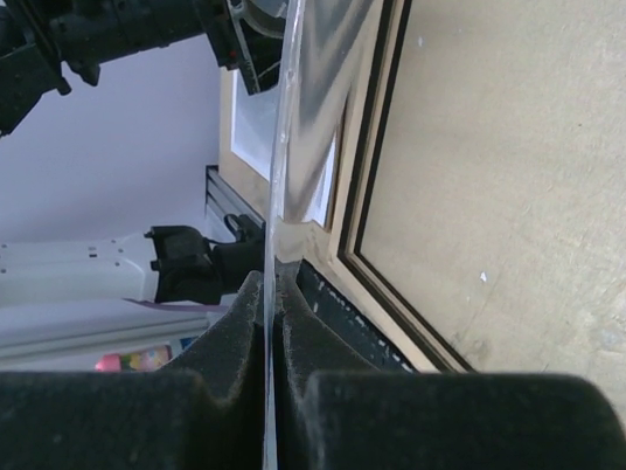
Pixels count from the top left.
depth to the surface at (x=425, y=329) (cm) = 38
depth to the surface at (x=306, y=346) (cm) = 9
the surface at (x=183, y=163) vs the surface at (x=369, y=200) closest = surface at (x=369, y=200)
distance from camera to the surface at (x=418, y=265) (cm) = 38
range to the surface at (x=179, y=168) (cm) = 85
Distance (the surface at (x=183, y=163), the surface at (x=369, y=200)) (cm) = 50
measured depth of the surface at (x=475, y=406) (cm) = 3
